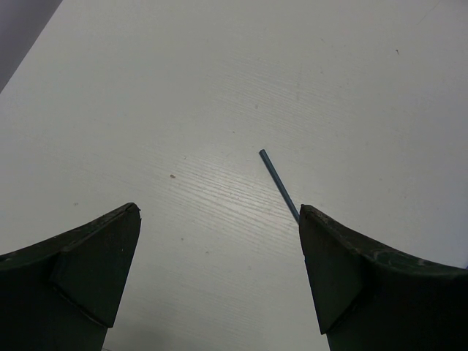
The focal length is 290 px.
if the hand moves 100 mm straight ahead, does it still fall short of the blue-grey stick @ 262,153
Answer: yes
Does reaching the blue-grey stick @ 262,153 mean moving the hand left or right?
Answer: right
